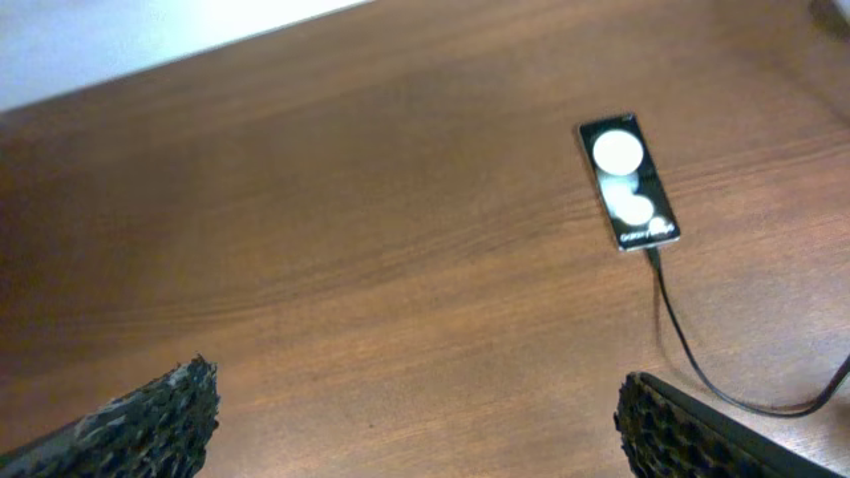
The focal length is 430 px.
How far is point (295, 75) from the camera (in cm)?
61.7
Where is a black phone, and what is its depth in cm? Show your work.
Location: (642, 218)
Opposite edges: (606, 118), (651, 246)
Apparent size = sqrt((651 - 606)^2 + (246 - 118)^2) = 136 px
Real size ≈ 16.8 cm
Depth = focal length * real size / apparent size = 430 * 16.8 / 136 = 53.1 cm
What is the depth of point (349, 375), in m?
0.49
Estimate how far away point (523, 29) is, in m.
0.59
